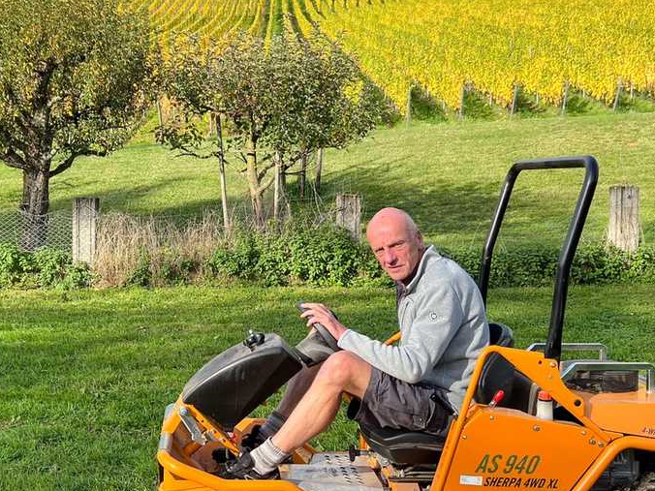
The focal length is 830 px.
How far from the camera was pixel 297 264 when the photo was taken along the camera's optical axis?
39.3 ft

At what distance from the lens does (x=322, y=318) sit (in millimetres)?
3614

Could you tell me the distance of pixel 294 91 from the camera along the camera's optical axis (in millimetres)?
14666

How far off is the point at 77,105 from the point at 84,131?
1.49 feet

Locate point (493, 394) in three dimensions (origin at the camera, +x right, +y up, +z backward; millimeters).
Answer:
(704, -632, -3490)

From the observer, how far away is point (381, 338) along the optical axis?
825 cm

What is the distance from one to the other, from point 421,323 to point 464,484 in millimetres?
686

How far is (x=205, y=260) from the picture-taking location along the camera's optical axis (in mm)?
12045

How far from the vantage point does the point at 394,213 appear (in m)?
3.71

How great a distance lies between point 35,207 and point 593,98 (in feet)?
81.0

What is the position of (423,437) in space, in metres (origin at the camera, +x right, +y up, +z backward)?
(0.42, -0.84, -3.61)

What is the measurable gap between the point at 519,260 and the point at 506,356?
8.86 metres

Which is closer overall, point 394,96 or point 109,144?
point 109,144

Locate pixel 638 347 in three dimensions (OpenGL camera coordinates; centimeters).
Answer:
(305, -100, -810)

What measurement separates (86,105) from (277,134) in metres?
3.32

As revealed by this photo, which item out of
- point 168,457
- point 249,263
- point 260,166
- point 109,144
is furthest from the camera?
point 260,166

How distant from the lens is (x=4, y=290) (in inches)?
453

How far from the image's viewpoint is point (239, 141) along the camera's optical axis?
593 inches

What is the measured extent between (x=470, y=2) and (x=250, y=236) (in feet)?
123

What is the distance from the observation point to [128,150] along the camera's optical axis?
1190 inches

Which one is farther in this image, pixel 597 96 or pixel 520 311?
pixel 597 96

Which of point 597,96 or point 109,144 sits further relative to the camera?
point 597,96

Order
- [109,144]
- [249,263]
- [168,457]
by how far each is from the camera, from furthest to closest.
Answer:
[109,144] > [249,263] > [168,457]
